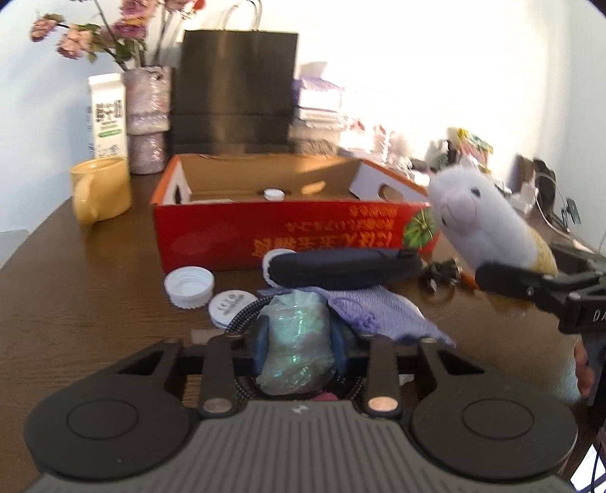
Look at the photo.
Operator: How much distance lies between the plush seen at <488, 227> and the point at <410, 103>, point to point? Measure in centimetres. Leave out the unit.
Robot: 77.7
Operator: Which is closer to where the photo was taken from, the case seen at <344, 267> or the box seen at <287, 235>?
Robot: case
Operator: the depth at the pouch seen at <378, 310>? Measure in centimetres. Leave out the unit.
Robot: 14.7
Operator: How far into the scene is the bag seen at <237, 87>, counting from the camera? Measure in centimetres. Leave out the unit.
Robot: 51.4
